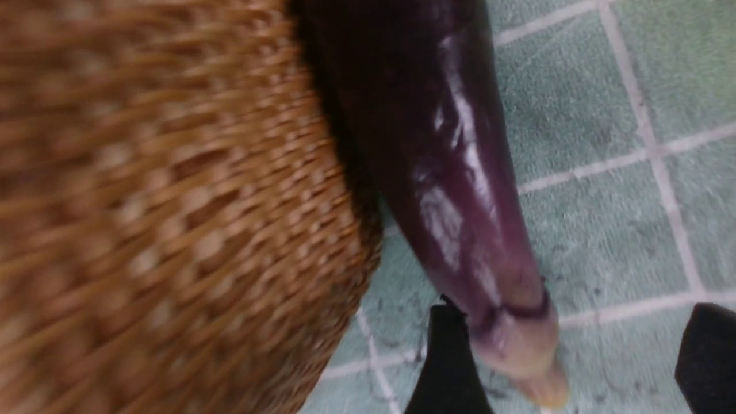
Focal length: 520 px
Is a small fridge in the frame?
nope
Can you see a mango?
nope
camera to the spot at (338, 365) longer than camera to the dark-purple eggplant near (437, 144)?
yep
